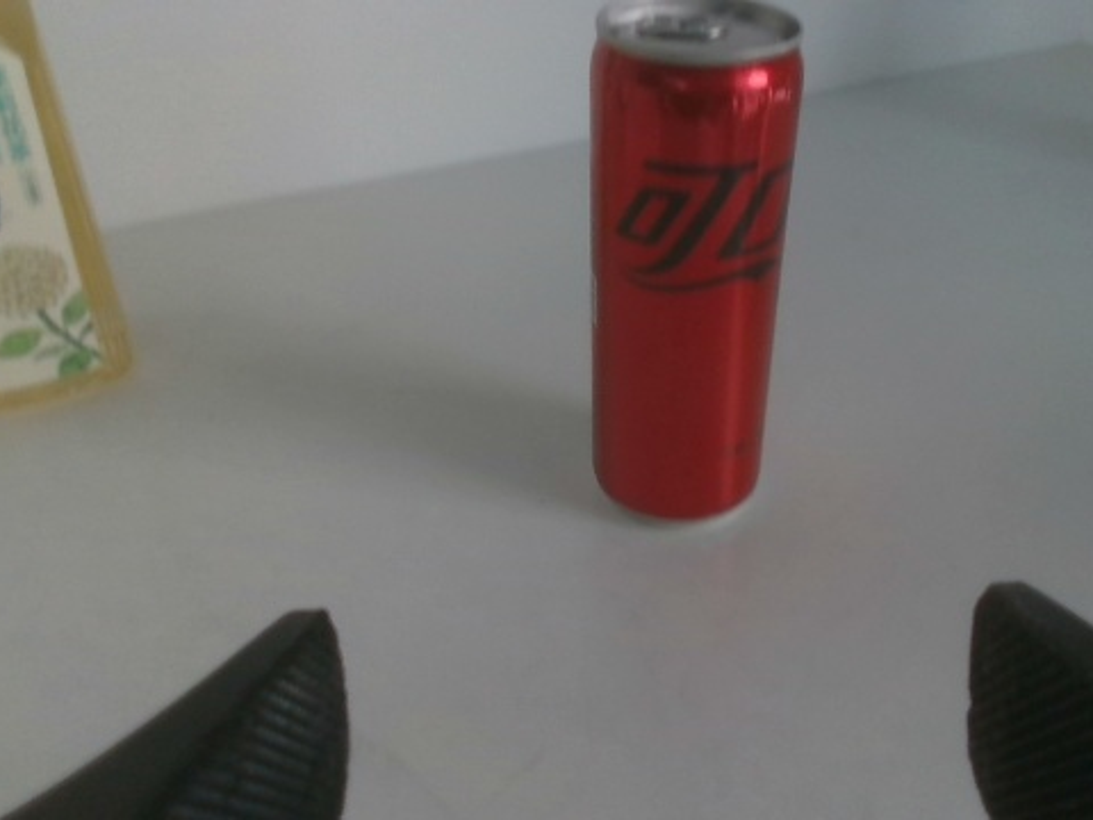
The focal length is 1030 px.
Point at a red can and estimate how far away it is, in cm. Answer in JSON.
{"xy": [697, 58], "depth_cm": 24.4}
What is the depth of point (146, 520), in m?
0.334
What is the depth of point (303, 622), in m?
0.113
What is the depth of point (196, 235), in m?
0.510
